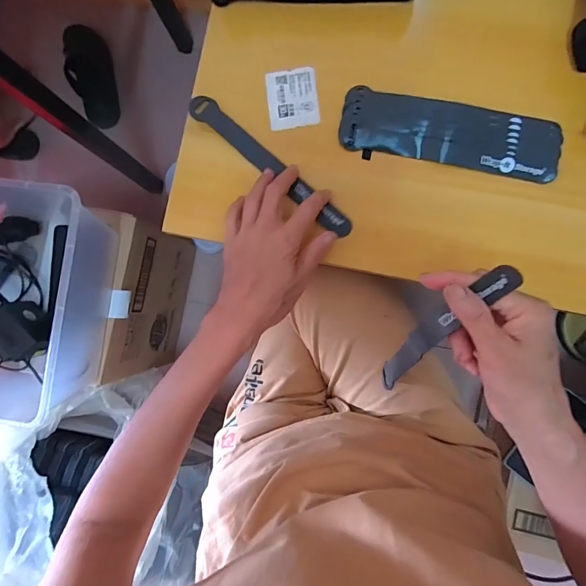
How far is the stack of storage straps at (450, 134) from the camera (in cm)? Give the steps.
Edge pixels: (341, 115), (560, 155)
Physical span ≈ 21.1 cm
Span in the image = √((560 - 341)² + (155 - 115)²) = 223 px
Focal length ≈ 380 px
Distance from the camera = focal length × physical span / span in the image = 380 × 21.1 / 223 = 36.0 cm
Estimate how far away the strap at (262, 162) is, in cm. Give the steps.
Edge pixels: (192, 99), (349, 232)
Physical span ≈ 20.0 cm
Span in the image = √((349 - 192)² + (232 - 99)²) = 206 px
Distance from the camera = focal length × physical span / span in the image = 380 × 20.0 / 206 = 36.9 cm
